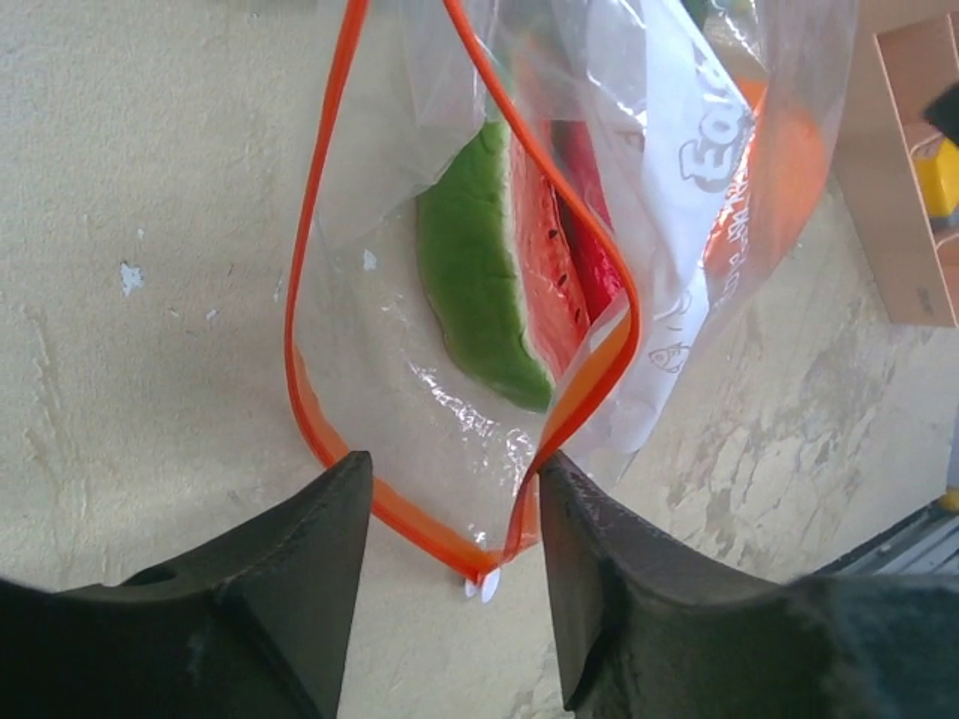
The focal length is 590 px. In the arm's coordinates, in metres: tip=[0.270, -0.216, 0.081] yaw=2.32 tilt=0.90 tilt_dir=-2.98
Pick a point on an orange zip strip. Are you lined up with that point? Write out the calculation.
Orange zip strip: at (391, 502)
Going straight down, the gripper lands at: (350, 417)
Offset right in the image ≈ 0.015 m
Offset up in the image ≈ -0.033 m
Image right, in the arm's axes = (cos(yaw), sin(yaw)) = (cos(2.32), sin(2.32)) = (-0.681, 0.732)
Image up, in the arm's axes = (-sin(yaw), cos(yaw)) = (-0.732, -0.681)
Move = offset right × image right + offset up × image up = 0.015 × (-0.681, 0.732) + (-0.033) × (-0.732, -0.681) = (0.014, 0.033) m
New position = tip + move = (0.270, -0.216) + (0.014, 0.033) = (0.284, -0.183) m
Length of the move = √(0.014² + 0.033²) = 0.036 m
Lined up (within 0.02 m)? 0.036 ≥ 0.02, so no
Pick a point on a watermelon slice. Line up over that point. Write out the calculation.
Watermelon slice: at (498, 273)
Going straight down, the gripper lands at: (350, 417)
Offset right in the image ≈ 0.040 m
Offset up in the image ≈ 0.050 m
Image right, in the arm's axes = (cos(yaw), sin(yaw)) = (cos(2.32), sin(2.32)) = (-0.681, 0.732)
Image up, in the arm's axes = (-sin(yaw), cos(yaw)) = (-0.732, -0.681)
Move = offset right × image right + offset up × image up = 0.040 × (-0.681, 0.732) + 0.050 × (-0.732, -0.681) = (-0.064, -0.005) m
New position = tip + move = (0.270, -0.216) + (-0.064, -0.005) = (0.206, -0.221) m
Length of the move = √((-0.064)² + (-0.005)²) = 0.064 m
Lined up before the move (within 0.02 m)? 0.064 ≥ 0.02, so no
